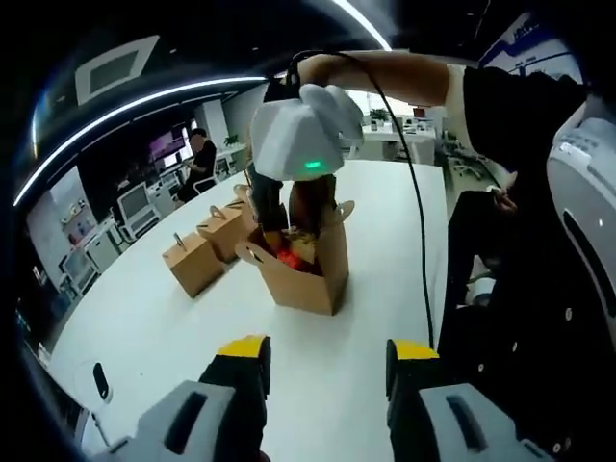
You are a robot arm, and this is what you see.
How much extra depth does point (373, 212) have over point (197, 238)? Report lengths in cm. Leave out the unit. 13.2
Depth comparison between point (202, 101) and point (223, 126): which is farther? point (223, 126)
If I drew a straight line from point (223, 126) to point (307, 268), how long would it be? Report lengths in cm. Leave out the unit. 665.2
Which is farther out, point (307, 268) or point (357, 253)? point (357, 253)
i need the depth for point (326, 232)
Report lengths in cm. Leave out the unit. 24.2
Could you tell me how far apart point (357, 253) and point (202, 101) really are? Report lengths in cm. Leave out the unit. 657.8
